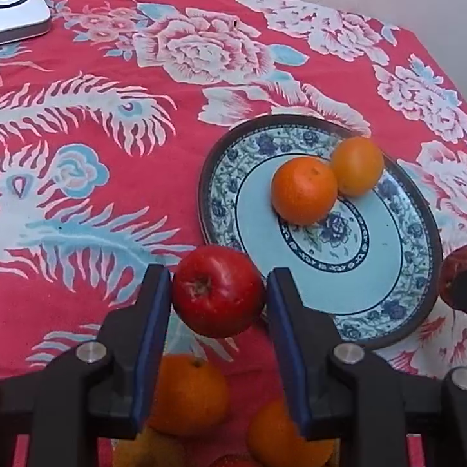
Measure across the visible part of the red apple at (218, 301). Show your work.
Physical size ≈ 2.9 cm
Opposite edges: (218, 245), (218, 339)
Apparent size = 339 - 245 = 94 px
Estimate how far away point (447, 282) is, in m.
0.14
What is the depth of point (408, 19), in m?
0.45
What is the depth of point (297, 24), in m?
0.38
